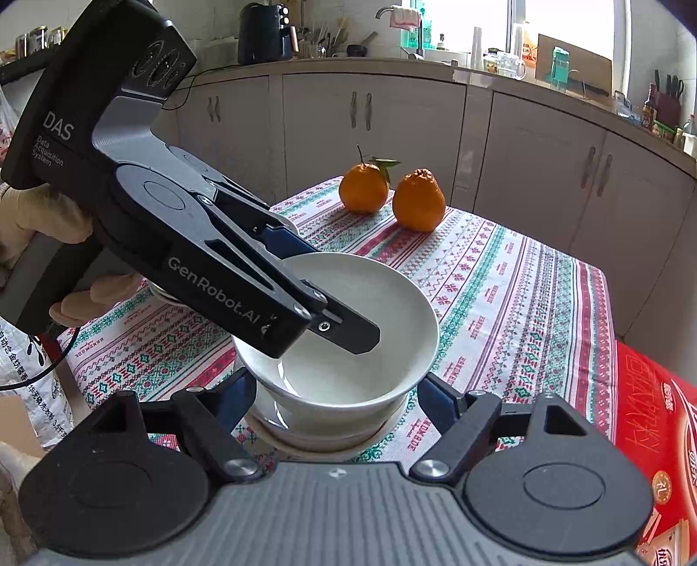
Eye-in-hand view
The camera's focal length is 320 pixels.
Let me know the depth of the worktop at (501,296).
36.3 cm.
I'd like the distance from the camera to pixel (576,301).
35.6 cm.
What is the distance between the camera and pixel (345,210)?
52.6 cm.
Can you tell me which is farther away, pixel (270,99) or pixel (546,252)?
Pixel (270,99).
Judging from the image, how far is pixel (270,99) from the worktop at (501,296)?
128.2 cm.
How far away does pixel (398,284) sit from the point where this was shot?
18.9 cm.
How far is pixel (576,301) located from pixel (249,150)?
148.2 cm.
